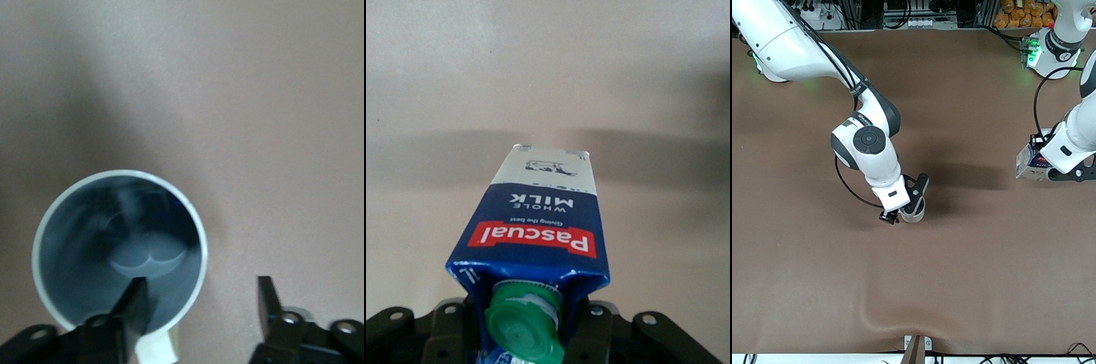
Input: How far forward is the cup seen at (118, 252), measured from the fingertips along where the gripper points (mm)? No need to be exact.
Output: The cup seen at (118, 252) is 55 millimeters ahead.
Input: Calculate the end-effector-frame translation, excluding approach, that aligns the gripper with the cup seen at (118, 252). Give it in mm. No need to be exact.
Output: The offset is 65 millimeters left and 1 millimeter up.
